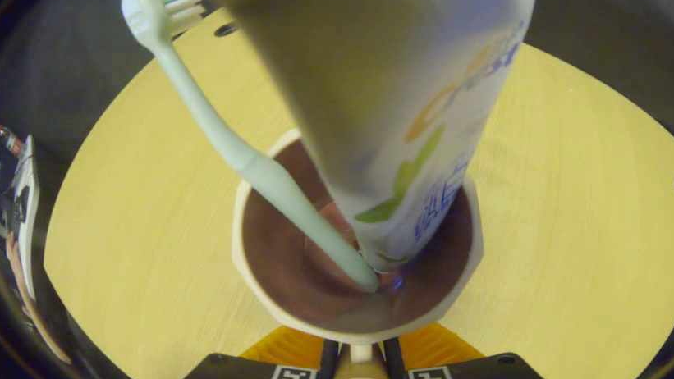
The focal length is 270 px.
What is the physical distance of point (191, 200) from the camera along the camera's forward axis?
0.238m

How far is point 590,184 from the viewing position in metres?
0.181

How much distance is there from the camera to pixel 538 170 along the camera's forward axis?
195 millimetres

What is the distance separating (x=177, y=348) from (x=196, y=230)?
0.151 meters

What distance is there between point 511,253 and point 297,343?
0.182 metres

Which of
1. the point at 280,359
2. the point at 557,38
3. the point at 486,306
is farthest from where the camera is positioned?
the point at 557,38

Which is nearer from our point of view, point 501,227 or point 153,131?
point 501,227

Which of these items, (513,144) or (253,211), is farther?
(513,144)

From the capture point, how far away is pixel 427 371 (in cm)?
6.0

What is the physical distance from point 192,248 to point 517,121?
354 mm

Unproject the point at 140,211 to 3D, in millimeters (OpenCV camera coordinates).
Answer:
(-240, 31, 252)

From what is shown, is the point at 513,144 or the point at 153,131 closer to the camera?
the point at 513,144

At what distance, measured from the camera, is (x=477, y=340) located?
15.6cm

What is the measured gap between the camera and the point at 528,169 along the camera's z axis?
0.197 meters

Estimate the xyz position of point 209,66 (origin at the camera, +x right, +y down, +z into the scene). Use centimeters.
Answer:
(-19.0, -19.8, 30.9)

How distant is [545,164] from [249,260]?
0.263 metres

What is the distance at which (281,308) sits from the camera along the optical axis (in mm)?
72

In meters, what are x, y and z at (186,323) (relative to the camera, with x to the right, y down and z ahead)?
(-0.152, 0.148, 0.194)

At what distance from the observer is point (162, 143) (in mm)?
279

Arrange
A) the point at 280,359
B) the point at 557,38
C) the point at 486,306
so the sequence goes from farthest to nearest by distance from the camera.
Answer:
1. the point at 557,38
2. the point at 486,306
3. the point at 280,359

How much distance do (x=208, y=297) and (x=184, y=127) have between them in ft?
0.729

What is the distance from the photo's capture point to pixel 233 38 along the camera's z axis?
329 mm

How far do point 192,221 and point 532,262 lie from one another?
12.38 inches
